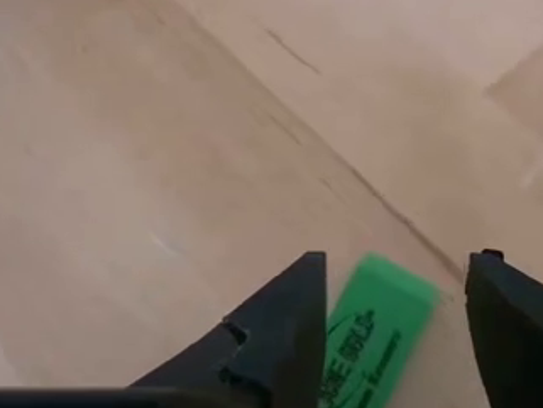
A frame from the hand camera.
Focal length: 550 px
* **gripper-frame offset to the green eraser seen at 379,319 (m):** 0.00 left, 0.02 down and 0.01 forward
